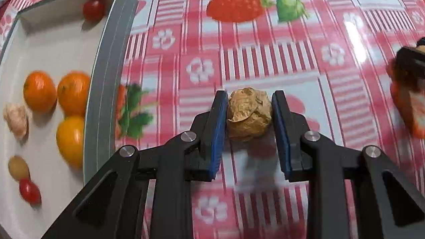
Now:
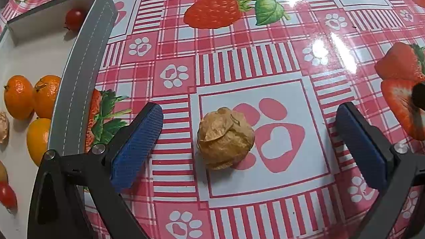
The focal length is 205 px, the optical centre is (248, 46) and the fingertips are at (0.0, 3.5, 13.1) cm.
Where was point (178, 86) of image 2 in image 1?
[204, 81]
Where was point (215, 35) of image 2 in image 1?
[239, 31]
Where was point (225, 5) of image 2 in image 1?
out of view
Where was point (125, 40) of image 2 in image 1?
[148, 32]
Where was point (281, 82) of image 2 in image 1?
[301, 80]
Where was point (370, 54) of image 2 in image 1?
[382, 56]
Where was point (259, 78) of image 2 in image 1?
[280, 76]
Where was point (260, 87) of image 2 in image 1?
[282, 85]
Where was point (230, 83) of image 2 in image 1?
[254, 79]
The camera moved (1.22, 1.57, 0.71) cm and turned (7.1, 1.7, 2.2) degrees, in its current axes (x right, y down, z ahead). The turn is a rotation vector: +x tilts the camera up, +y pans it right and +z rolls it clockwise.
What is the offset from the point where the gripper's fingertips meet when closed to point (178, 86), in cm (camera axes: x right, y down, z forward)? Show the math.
In image 1: (204, 81)
Lens distortion: small
Corrected for the turn = (204, 81) rotated by (-7.1, -1.7, -2.2) degrees = (198, 110)
Parallax in y = 110 - 86 = 24 px
Pixels from centre = 110 - 46 = 64 px
Depth = (focal length * move down - pixels from centre * move ahead) / parallax = (205 * 1.57 - 64 * 0.71) / 24 = (321.85 - 45.44) / 24 = 276.41 / 24 = 11.5 cm
Right of the camera ~ -4.2 cm
Down from the camera ~ 2.4 cm
Offset = (right, down, depth) - fingertips = (-4.2, 2.4, 11.5) - (0.0, 3.5, 13.1) = (-4.2, -1.1, -1.6) cm
Is that point where the fingertips would close? maybe
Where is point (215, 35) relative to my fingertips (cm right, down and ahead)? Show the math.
In image 1: (239, 31)
Lens distortion: small
Corrected for the turn = (239, 31) rotated by (-7.1, -1.7, -2.2) degrees = (233, 57)
Parallax in y = 57 - 35 = 22 px
Pixels from centre = 57 - 46 = 11 px
Depth = (focal length * move down - pixels from centre * move ahead) / parallax = (205 * 1.57 - 11 * 0.71) / 22 = (321.85 - 7.81) / 22 = 314.04 / 22 = 14.3 cm
Right of the camera = (x - centre x) * depth / focal length = (215 - 248) * 14.3 / 205 = -2.3 cm
Down from the camera = (y - centre y) * depth / focal length = (35 - 46) * 14.3 / 205 = -0.8 cm
Offset = (right, down, depth) - fingertips = (-2.3, -0.8, 14.3) - (0.0, 3.5, 13.1) = (-2.3, -4.3, 1.2) cm
Is that point where the fingertips would close? no
